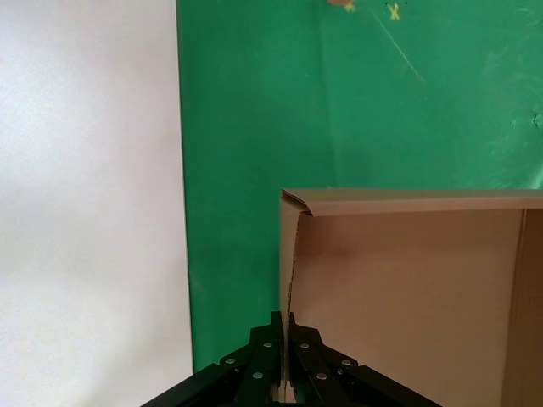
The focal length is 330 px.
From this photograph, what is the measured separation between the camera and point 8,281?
20.5 cm

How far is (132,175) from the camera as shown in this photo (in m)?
0.222

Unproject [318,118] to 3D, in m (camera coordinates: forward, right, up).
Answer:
(0.250, 0.034, 0.066)

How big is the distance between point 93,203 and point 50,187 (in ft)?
0.091

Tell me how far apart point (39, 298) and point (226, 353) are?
126 mm

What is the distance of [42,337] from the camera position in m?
0.209

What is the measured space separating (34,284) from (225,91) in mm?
178

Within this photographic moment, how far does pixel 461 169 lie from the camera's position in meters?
0.276

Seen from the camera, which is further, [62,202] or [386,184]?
[386,184]

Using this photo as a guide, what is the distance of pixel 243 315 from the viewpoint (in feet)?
0.757

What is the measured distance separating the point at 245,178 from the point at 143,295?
0.343ft

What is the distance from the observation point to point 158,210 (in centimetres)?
22.3

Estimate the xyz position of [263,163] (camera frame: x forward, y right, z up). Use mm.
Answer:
(239, -7, 30)

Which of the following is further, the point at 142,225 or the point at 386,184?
the point at 386,184

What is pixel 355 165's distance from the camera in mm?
255

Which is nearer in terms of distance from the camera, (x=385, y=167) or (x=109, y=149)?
(x=109, y=149)

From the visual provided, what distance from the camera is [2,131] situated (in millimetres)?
206
